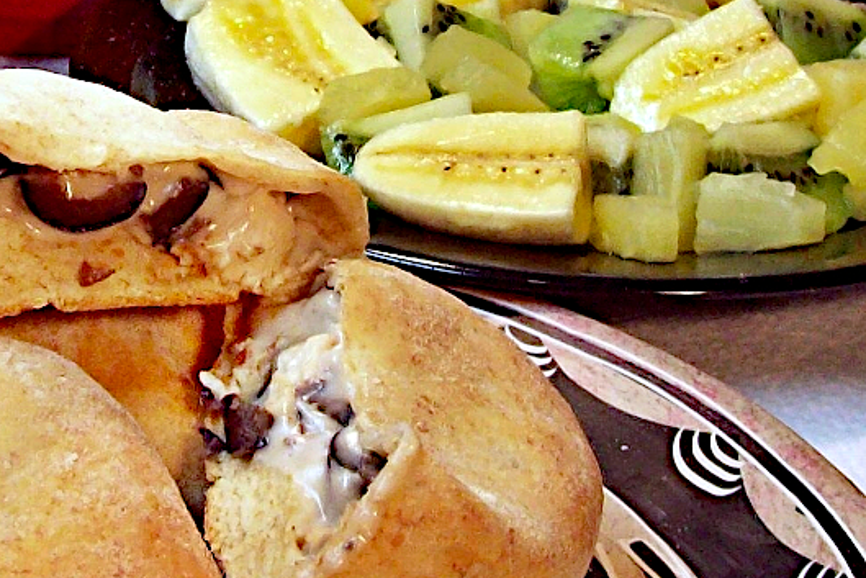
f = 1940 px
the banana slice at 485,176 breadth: 3 centimeters
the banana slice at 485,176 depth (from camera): 44 centimeters
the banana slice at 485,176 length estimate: 5 centimeters
